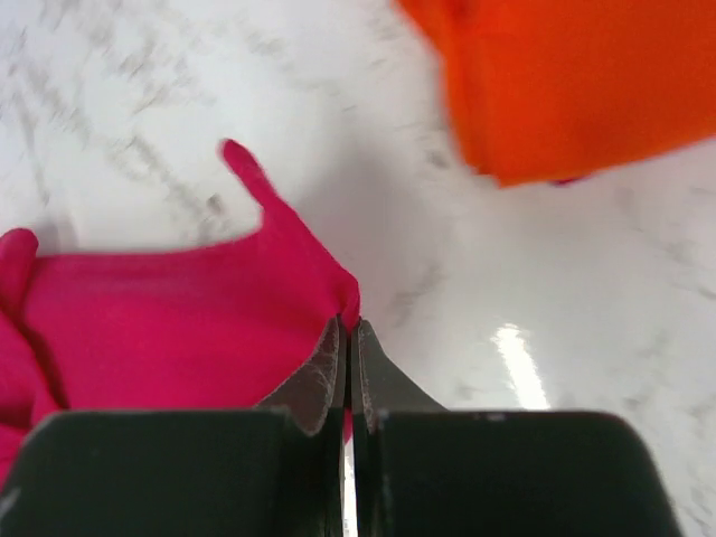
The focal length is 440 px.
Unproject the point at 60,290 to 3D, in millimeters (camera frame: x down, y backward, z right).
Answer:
(13, -265, -181)

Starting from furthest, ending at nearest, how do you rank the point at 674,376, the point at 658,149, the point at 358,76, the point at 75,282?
the point at 75,282
the point at 358,76
the point at 674,376
the point at 658,149

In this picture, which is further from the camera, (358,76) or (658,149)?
(358,76)

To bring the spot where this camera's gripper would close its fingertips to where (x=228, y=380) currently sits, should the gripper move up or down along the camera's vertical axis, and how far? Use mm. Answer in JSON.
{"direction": "down", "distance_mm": 41}

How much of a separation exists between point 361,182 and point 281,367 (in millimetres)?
108

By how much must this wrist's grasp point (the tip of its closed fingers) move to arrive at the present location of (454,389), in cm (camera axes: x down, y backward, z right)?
(4.0, -7.2, 5.2)

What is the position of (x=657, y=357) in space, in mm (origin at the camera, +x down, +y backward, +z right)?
(41, -203, 142)

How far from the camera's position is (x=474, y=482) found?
1.21 inches

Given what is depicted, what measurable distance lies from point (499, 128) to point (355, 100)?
0.301 ft

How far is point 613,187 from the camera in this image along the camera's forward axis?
0.21 m

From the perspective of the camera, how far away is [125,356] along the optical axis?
0.849ft

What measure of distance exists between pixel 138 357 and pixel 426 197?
0.19 metres

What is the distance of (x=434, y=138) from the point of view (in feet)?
0.76

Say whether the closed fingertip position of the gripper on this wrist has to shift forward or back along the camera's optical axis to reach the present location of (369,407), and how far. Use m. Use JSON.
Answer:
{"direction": "back", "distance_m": 0.072}

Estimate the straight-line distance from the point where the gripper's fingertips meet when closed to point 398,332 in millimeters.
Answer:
84

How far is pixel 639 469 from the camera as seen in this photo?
31 mm

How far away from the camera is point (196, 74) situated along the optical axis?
0.861 ft

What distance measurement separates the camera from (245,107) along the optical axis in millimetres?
254

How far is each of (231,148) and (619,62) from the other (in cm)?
19.3

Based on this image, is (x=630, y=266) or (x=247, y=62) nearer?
(x=630, y=266)

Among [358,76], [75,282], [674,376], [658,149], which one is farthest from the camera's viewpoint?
[75,282]

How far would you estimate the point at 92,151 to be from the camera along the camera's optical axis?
0.902 ft

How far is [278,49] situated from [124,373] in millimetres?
212

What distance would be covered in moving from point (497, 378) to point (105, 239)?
24.3cm

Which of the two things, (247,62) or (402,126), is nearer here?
(402,126)

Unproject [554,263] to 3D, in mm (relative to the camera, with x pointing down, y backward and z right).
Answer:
(-3, -215, 98)

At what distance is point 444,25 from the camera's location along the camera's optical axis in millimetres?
203
